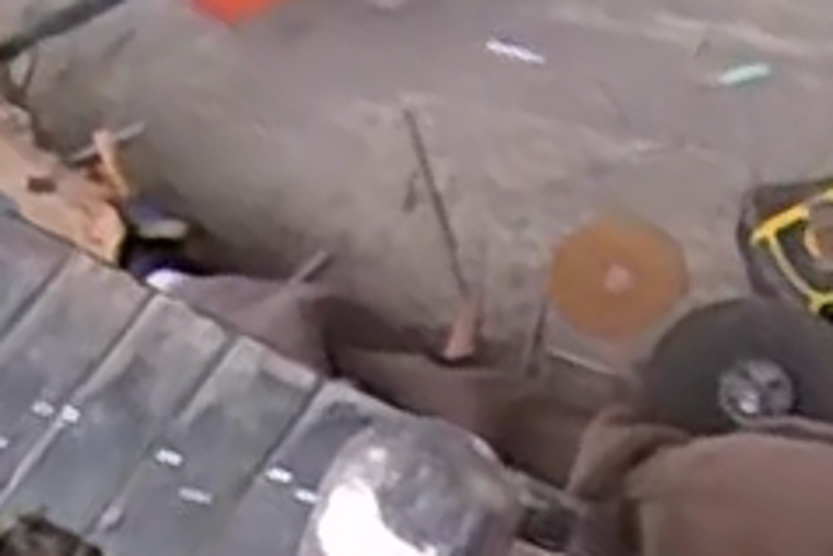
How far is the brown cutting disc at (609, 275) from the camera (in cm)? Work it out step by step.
Endpoints: (545, 282), (690, 282)
Real size ~ 6.9 cm
Size in the image = 690 - 545 = 145 px
Focal length ~ 2020 px
Depth = focal length * real size / size in the image = 2020 * 6.9 / 145 = 96.1 cm
